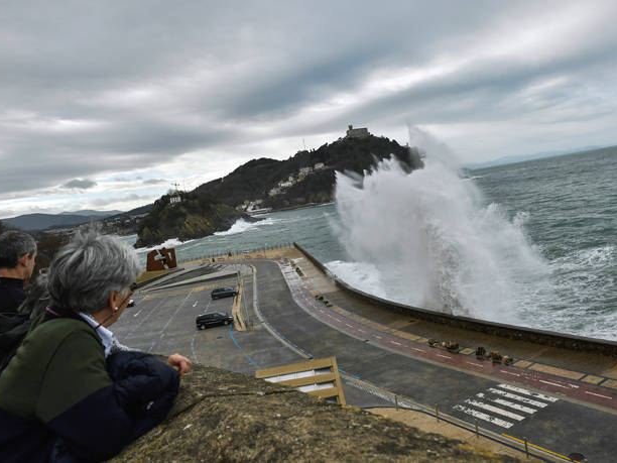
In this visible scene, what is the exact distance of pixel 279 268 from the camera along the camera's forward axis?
54516 mm

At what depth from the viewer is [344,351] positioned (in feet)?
75.2

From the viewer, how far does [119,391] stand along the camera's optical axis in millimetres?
2195

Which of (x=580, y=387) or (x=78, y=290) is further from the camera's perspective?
(x=580, y=387)

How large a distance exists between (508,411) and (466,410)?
1479 millimetres

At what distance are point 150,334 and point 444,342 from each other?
76.8 ft

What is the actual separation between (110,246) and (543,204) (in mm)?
86384

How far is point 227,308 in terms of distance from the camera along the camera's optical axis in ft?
125

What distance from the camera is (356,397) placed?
17.1 m

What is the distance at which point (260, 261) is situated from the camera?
64061 millimetres

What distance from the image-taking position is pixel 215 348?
88.3 ft

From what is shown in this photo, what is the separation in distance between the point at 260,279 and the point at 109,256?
47.2m

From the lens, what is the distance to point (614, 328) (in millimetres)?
23086

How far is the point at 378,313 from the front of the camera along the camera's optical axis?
2900 centimetres

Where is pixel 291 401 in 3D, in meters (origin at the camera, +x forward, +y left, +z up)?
(3.25, 0.13, -1.39)

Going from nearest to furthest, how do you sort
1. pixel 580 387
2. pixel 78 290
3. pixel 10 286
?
pixel 78 290 < pixel 10 286 < pixel 580 387

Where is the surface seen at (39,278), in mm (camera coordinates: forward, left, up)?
(3583, 2401, -425)

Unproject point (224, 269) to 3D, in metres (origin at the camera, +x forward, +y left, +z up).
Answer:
(59.37, 12.52, -5.73)

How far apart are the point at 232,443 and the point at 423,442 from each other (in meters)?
1.14

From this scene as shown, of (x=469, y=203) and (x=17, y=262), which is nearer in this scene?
(x=17, y=262)

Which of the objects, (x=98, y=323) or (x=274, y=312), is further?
(x=274, y=312)

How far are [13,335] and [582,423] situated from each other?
16452mm

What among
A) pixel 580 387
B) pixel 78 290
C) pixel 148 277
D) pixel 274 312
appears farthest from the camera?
pixel 148 277
